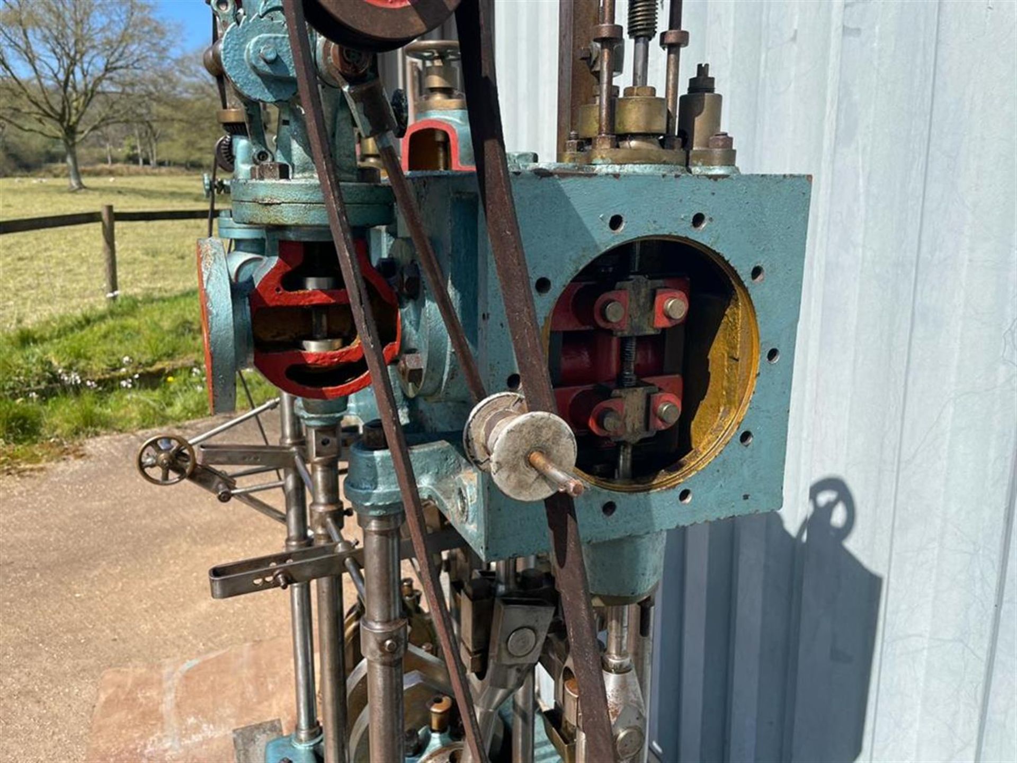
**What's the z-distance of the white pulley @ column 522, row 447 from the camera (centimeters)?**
97.1

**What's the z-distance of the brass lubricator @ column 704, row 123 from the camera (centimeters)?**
119.1

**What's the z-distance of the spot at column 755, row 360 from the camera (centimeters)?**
118.7

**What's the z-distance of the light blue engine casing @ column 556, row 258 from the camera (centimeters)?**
108.8

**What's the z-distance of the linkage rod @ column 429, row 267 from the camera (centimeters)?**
106.3

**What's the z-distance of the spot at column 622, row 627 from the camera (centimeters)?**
126.4

